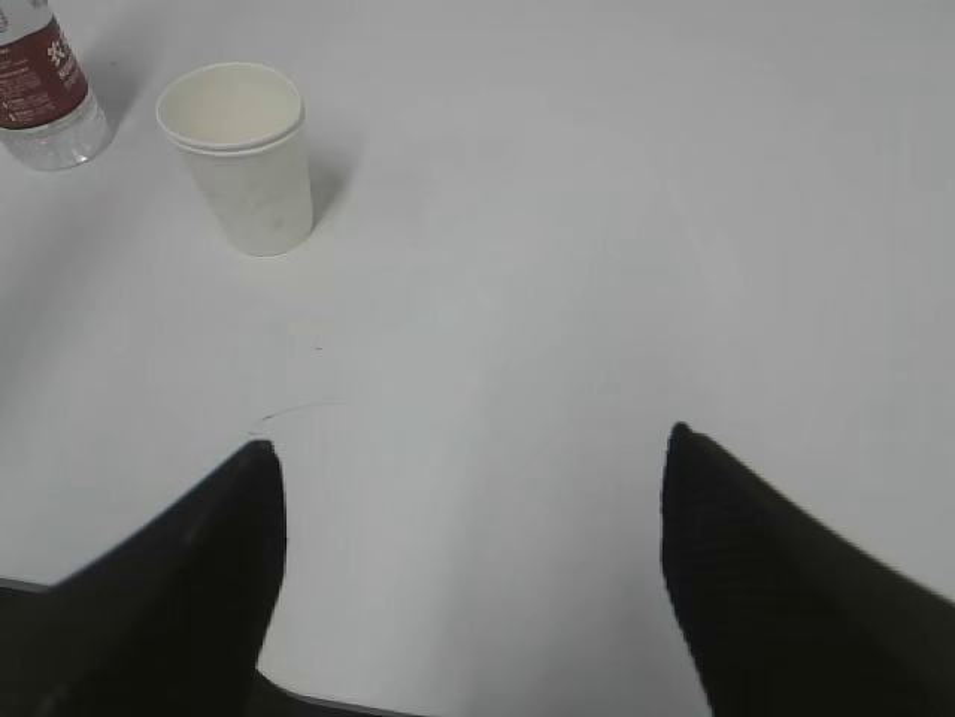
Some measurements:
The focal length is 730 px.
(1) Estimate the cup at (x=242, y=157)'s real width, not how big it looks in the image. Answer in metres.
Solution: 0.067
